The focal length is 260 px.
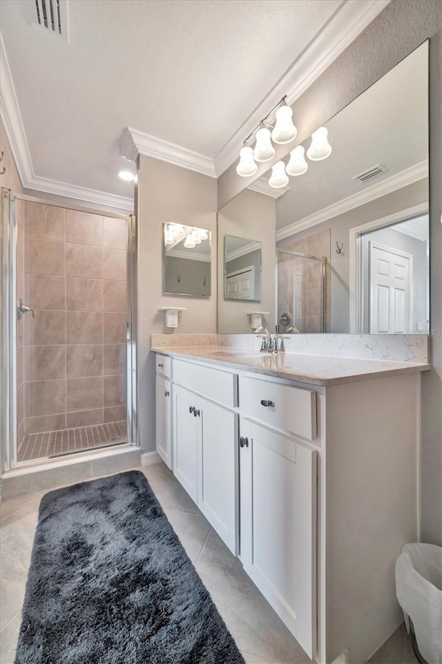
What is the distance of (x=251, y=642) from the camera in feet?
2.74

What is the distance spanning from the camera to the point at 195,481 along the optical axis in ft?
4.38

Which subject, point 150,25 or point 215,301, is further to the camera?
point 215,301

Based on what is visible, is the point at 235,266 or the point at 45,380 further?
the point at 45,380

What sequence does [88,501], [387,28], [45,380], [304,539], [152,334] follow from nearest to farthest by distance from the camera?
1. [304,539]
2. [387,28]
3. [88,501]
4. [152,334]
5. [45,380]

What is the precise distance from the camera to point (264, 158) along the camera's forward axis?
1670 mm

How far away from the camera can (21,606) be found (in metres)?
0.94

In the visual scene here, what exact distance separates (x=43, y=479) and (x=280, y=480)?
1641 millimetres

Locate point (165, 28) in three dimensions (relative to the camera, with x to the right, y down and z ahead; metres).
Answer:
(-0.27, -1.46, 1.27)

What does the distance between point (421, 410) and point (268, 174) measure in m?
1.62

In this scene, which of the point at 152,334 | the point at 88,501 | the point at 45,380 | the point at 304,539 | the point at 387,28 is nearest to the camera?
the point at 304,539

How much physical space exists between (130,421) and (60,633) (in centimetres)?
125

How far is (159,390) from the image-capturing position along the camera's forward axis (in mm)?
1886

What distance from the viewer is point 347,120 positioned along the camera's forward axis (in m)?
1.26

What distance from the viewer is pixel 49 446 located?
2131mm

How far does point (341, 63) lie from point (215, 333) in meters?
1.81

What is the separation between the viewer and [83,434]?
2463mm

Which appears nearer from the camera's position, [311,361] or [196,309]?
[311,361]

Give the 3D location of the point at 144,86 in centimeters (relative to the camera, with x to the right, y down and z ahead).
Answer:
(-46, -147, 157)

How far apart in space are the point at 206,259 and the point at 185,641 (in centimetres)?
216

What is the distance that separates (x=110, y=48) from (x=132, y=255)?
3.74ft

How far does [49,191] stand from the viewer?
2617mm

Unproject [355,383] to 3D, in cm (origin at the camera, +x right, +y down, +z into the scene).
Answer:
(38, 15, 74)
